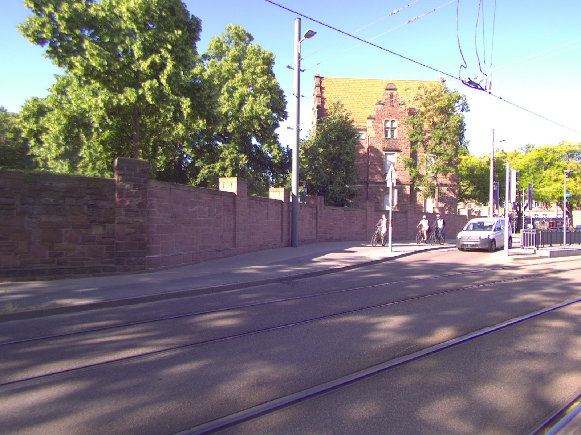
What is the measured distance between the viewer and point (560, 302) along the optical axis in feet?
22.2

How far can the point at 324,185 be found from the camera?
26825 millimetres

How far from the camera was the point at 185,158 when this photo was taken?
3686 cm

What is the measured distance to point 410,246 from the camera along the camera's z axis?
18662mm

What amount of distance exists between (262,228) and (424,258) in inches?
260

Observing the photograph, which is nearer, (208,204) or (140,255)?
(140,255)

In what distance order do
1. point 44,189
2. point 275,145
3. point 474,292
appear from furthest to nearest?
point 275,145, point 44,189, point 474,292

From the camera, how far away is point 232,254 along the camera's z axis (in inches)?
491

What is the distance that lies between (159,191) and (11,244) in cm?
333

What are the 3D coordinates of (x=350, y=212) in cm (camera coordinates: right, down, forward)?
(395, -31, 2339)

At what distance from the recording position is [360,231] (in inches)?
947

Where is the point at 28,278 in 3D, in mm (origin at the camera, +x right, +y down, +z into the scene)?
(-5718, 1281, 7922)

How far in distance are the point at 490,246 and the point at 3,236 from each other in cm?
2005

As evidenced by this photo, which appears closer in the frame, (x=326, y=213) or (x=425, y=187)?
(x=326, y=213)

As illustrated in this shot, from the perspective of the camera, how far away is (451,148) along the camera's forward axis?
120ft

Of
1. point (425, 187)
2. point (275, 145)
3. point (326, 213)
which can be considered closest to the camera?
point (326, 213)

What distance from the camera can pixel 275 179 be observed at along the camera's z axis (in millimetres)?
34100

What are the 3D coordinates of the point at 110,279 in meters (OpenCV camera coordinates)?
(-3.95, 1.32, 7.96)

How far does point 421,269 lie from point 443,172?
30975mm

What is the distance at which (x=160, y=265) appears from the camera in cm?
955

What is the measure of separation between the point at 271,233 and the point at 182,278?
7887 millimetres

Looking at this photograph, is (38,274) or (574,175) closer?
(38,274)

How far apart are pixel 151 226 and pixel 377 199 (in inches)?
1446
